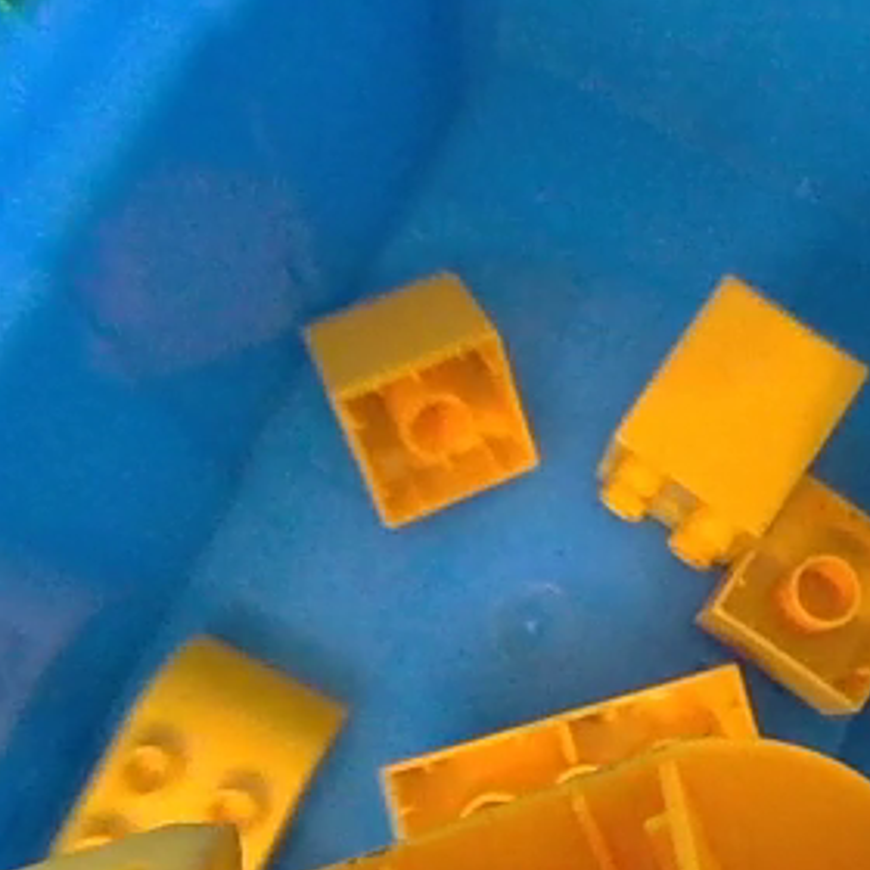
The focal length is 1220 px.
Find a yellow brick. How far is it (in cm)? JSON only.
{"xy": [408, 361], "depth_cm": 21.9}
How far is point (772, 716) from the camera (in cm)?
23.1
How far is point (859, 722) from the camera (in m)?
0.23
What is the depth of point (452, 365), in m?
0.23
